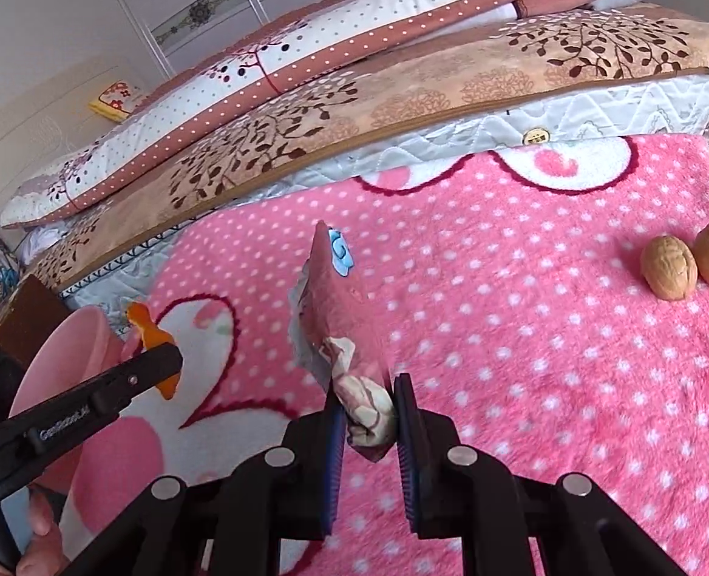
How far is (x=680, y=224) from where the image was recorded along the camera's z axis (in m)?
0.168

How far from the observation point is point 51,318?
1.960 feet

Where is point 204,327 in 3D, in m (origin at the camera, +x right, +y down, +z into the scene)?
(-0.121, 0.031, 0.284)

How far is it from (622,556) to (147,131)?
0.908m

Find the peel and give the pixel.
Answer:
(144, 328)

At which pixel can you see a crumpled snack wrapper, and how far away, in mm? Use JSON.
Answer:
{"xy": [335, 318], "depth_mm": 117}

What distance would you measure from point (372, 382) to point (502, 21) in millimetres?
737

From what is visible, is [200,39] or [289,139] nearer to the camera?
[289,139]

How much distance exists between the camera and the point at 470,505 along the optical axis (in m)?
0.064

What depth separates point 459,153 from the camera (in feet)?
1.627

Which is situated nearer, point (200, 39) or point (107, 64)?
point (107, 64)

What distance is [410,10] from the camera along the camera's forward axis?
1.753ft

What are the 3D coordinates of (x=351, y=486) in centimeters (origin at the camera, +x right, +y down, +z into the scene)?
(-0.2, 9.4, 15.9)

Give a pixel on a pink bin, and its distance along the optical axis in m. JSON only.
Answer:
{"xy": [65, 361], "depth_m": 0.376}

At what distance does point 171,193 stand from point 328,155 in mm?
288

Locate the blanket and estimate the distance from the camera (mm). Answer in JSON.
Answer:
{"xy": [587, 367], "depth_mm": 150}

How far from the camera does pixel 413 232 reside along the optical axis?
0.848 ft

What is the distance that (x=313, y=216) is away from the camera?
31.8 centimetres

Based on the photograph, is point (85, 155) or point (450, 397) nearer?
point (450, 397)

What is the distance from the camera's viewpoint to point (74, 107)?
128.8cm

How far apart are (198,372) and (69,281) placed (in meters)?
0.621
